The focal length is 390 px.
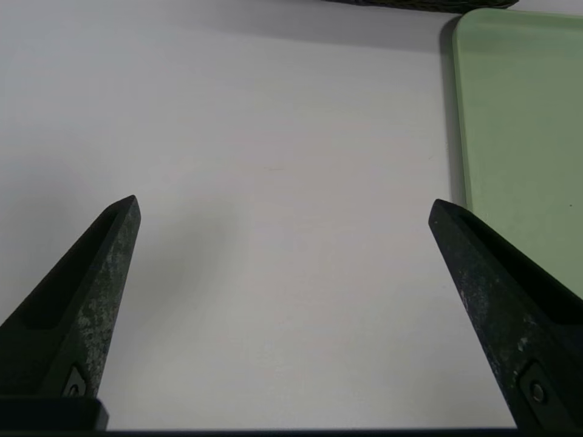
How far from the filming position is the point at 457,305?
29.3 centimetres

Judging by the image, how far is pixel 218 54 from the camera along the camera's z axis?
1.107ft

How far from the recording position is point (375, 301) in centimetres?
28.6

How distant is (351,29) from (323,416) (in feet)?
1.053

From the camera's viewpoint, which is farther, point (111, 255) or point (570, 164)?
point (570, 164)

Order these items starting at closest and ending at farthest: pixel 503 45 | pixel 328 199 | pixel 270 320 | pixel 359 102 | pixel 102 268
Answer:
1. pixel 102 268
2. pixel 270 320
3. pixel 328 199
4. pixel 359 102
5. pixel 503 45

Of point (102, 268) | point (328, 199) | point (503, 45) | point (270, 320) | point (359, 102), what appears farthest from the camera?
point (503, 45)

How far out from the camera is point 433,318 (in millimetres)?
288

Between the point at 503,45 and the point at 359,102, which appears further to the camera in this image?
the point at 503,45

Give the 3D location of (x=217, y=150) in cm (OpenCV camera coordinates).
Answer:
(-5.9, -5.4, 30.8)

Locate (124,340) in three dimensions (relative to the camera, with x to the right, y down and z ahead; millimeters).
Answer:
(-113, 83, 256)

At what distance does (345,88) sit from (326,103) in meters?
0.023

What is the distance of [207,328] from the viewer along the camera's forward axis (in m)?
0.266

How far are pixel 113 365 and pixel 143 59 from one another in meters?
0.248

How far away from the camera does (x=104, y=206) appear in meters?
0.283

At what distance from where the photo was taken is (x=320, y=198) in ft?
1.005

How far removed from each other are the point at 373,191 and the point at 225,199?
11.6 centimetres

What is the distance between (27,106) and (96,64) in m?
0.067

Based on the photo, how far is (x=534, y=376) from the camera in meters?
0.083

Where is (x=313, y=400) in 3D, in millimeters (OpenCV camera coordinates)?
(14, 120, 260)

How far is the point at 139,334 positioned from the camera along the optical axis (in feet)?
0.848

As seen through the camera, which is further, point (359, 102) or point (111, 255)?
point (359, 102)

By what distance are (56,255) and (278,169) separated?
6.99 inches
